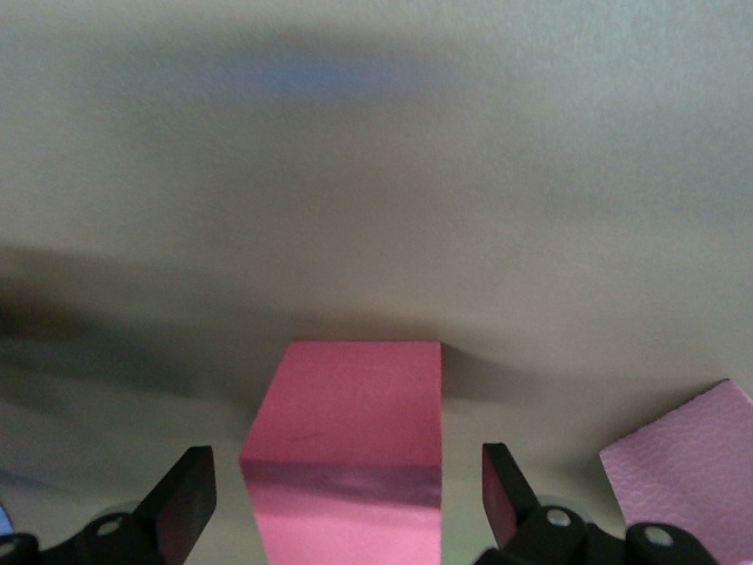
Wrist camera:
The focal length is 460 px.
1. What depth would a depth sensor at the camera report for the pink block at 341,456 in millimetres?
~126 millimeters
